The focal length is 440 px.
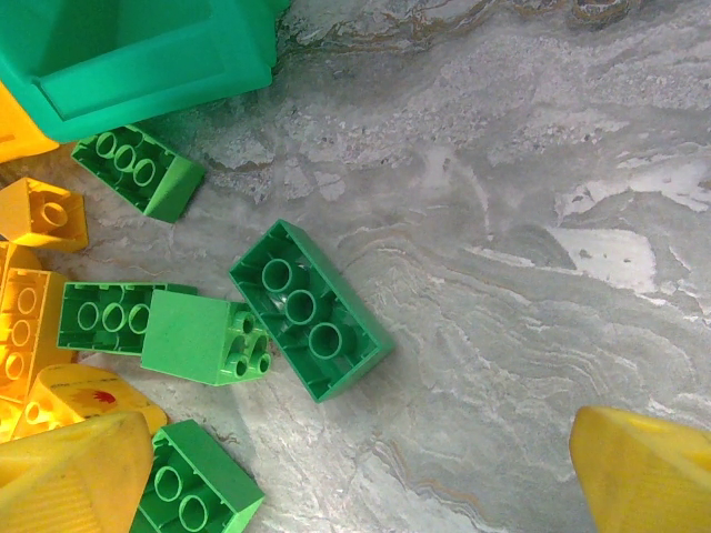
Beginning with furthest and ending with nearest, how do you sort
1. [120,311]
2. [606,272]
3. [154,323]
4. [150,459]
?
[120,311]
[154,323]
[606,272]
[150,459]

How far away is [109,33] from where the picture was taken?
24.0cm

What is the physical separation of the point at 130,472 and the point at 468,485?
114 millimetres

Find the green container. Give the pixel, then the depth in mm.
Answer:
[133, 50], 179 mm

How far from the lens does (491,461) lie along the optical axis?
15.2 cm

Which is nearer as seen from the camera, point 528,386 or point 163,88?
point 528,386

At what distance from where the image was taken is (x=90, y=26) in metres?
0.228

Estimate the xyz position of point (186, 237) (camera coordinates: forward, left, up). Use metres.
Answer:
(0.213, 0.084, 0.015)

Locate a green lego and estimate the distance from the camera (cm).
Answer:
[311, 309], 17.0 cm

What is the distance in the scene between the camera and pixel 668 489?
66 mm

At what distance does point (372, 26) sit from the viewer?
0.193 metres

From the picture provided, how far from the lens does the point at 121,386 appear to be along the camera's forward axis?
0.206 metres

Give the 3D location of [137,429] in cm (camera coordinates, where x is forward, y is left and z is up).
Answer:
(8.8, 4.5, -3.3)

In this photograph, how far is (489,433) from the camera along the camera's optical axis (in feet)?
0.503

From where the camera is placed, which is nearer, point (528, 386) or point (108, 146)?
point (528, 386)

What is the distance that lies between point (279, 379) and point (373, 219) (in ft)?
0.258

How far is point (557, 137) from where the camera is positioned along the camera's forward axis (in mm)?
159

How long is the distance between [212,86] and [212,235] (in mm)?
67

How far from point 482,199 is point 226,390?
137mm
